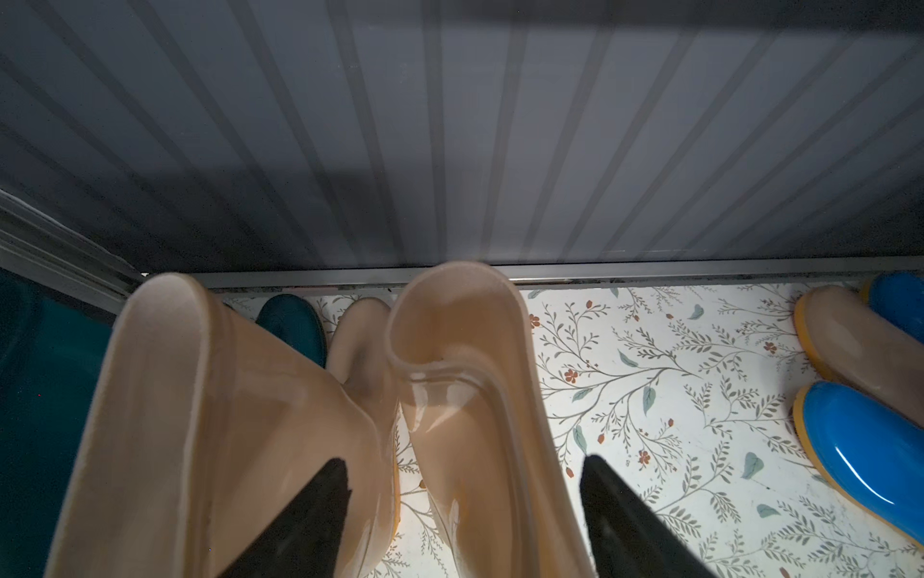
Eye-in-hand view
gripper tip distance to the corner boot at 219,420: 90 millimeters
